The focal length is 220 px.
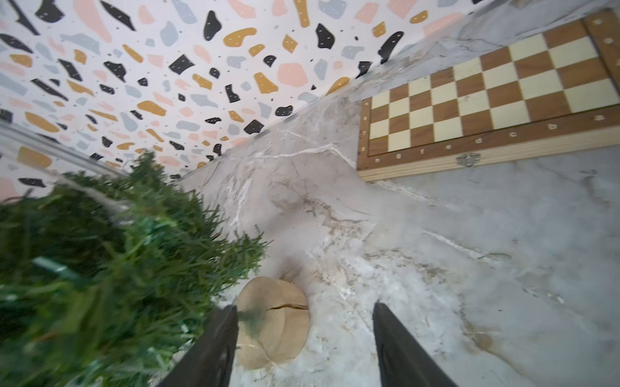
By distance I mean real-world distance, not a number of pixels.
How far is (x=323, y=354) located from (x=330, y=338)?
0.018 m

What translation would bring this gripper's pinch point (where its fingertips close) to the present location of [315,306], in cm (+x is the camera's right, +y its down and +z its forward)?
(1.3, 8.7, 18.6)

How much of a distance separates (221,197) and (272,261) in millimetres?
249

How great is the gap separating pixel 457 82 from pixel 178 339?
1.160 ft

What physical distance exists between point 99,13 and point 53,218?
0.428m

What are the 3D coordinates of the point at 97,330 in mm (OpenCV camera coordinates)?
(-80, 50, 83)

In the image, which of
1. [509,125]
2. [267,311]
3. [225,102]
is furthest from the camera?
[225,102]

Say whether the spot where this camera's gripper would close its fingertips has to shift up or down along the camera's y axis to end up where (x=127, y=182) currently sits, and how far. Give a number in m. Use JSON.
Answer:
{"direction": "up", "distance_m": 0.058}

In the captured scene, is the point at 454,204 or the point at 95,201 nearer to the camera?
the point at 95,201

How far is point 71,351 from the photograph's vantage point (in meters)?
0.076

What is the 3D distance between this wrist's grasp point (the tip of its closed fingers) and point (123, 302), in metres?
0.081

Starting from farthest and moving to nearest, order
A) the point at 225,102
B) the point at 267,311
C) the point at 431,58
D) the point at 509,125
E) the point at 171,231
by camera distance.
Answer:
the point at 225,102
the point at 431,58
the point at 267,311
the point at 509,125
the point at 171,231

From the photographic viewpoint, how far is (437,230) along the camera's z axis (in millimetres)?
235

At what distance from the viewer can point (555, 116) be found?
0.191 metres

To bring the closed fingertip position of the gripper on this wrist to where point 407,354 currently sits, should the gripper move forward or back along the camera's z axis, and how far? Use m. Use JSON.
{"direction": "back", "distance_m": 0.029}

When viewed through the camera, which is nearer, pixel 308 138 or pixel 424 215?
pixel 424 215

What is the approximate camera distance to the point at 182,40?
1.312 ft

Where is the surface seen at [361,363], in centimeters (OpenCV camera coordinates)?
(5.9, 16.8, 22.8)

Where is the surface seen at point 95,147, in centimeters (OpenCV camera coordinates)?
(-62.7, -12.6, 64.9)

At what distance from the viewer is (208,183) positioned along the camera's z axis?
0.596m

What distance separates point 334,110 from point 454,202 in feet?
0.845

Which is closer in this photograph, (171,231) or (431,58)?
(171,231)

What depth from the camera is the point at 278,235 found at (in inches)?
14.49

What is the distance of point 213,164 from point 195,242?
0.511m

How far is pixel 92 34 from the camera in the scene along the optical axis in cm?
39.5

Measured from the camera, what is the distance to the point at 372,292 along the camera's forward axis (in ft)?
0.815

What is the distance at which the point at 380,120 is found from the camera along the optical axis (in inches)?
11.84
